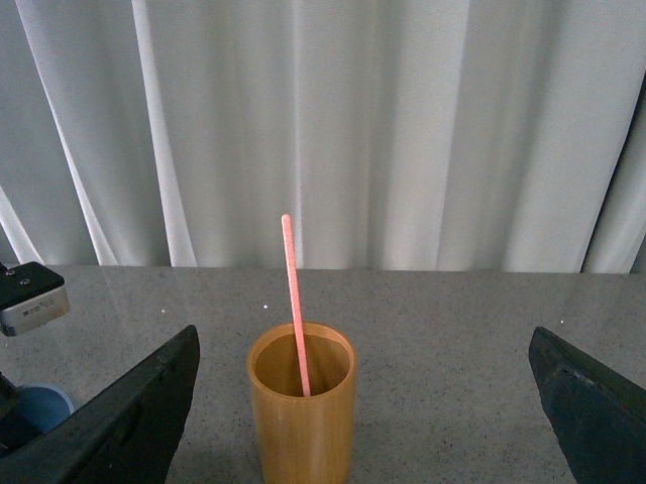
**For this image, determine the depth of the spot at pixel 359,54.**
49.9 centimeters

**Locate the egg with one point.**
No egg in view, so I can't say.

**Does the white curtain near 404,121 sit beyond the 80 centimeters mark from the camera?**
No

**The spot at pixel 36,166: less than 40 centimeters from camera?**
No

